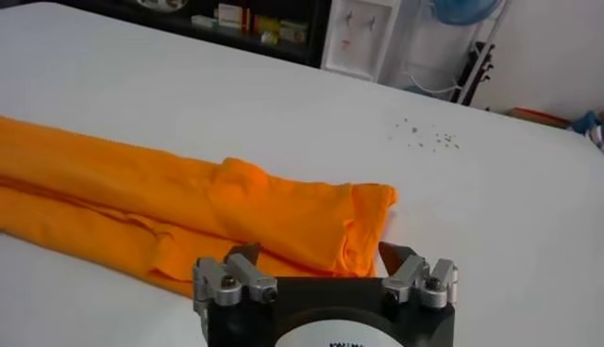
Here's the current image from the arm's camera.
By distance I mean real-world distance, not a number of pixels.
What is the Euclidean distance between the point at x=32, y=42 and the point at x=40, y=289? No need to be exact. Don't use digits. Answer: fifty-four centimetres
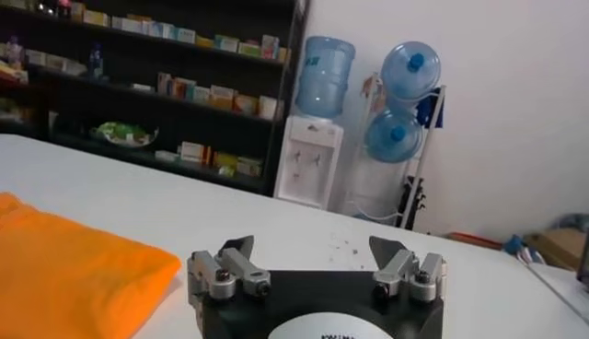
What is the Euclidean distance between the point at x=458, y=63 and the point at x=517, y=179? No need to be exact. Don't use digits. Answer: seventy-nine centimetres
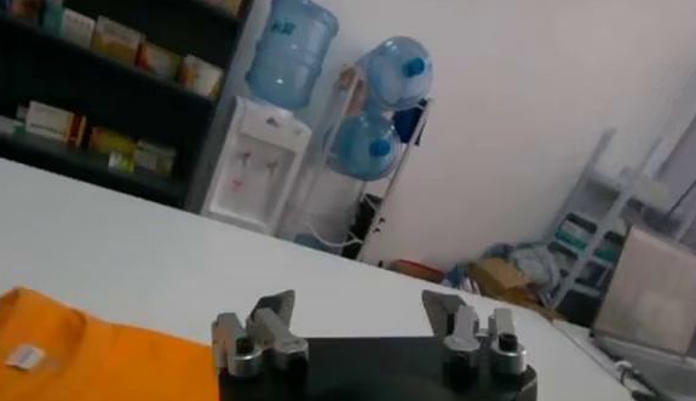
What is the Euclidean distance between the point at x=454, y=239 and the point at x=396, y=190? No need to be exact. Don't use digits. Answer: fifty-one centimetres
